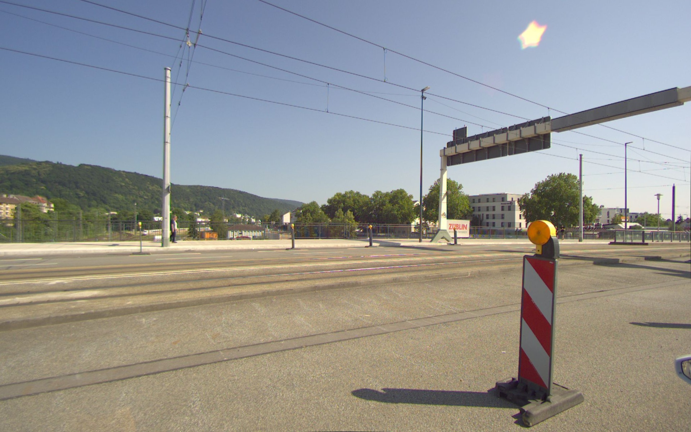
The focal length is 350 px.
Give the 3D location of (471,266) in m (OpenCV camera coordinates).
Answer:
(3.34, 1.26, 9.59)

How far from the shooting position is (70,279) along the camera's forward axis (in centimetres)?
684

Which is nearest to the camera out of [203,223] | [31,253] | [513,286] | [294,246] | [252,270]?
[513,286]

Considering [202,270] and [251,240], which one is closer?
[202,270]

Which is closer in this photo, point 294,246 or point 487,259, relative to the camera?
point 487,259

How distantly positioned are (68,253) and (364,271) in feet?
46.5

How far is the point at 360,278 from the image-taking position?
753cm

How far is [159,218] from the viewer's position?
23803 millimetres

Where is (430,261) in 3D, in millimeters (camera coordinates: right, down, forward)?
(2491, 1242, 10738)

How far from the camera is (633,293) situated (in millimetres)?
7438

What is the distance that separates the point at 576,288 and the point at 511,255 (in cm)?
556

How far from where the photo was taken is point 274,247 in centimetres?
1987

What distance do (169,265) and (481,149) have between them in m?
24.5

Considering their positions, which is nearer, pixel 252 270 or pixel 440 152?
pixel 252 270

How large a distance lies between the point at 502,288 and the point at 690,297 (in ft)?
11.9

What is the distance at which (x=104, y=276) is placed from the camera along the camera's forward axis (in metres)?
7.24

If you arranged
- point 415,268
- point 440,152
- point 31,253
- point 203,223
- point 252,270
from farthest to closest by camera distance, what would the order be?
point 440,152, point 203,223, point 31,253, point 415,268, point 252,270

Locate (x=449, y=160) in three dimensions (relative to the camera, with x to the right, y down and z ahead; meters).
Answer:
(8.69, -4.85, 30.47)

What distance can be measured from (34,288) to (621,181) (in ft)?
188

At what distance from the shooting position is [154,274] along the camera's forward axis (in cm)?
767

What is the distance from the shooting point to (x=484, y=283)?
7.87 m

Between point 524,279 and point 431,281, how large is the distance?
500 centimetres

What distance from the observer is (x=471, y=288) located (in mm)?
7431
